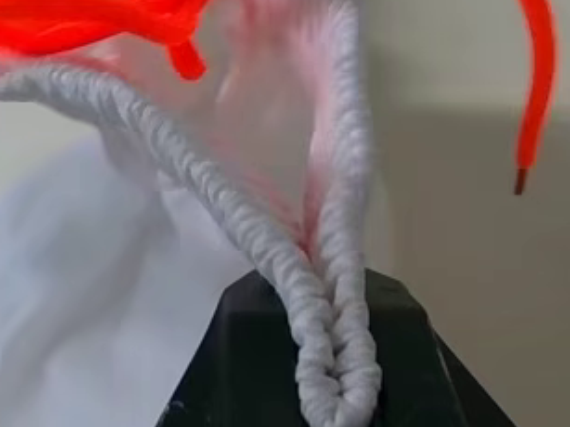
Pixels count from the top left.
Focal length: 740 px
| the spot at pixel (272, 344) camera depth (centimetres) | 6.6 |
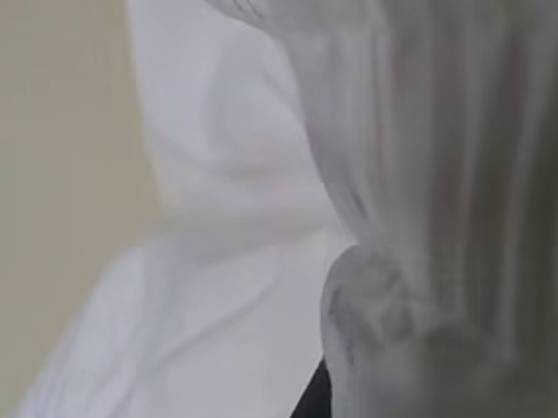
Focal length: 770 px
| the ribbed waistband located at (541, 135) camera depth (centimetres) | 7.3 |
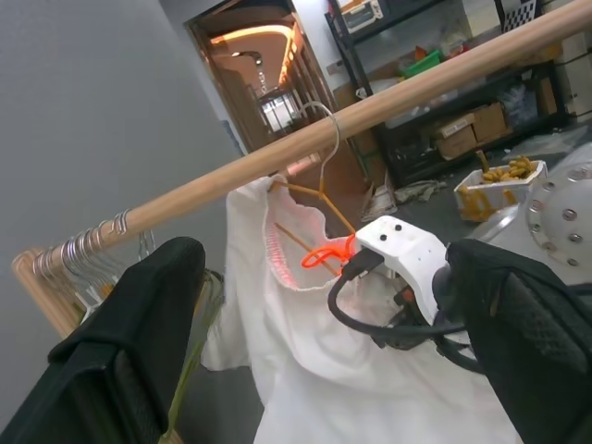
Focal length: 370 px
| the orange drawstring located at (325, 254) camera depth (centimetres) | 38.0 |
